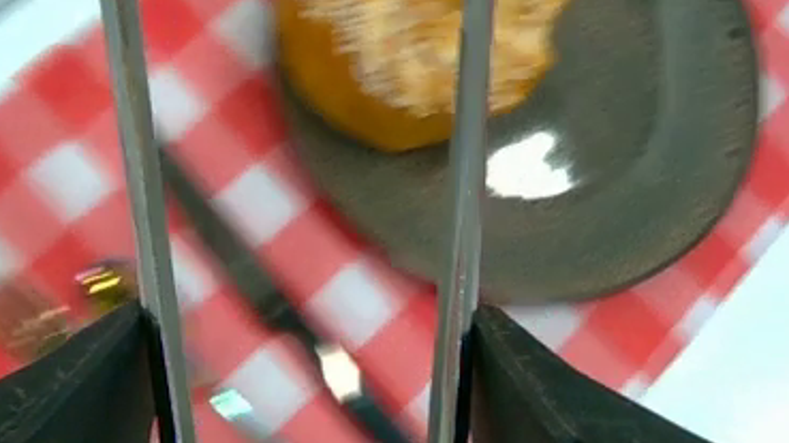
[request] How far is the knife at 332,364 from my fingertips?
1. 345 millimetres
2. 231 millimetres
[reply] 2
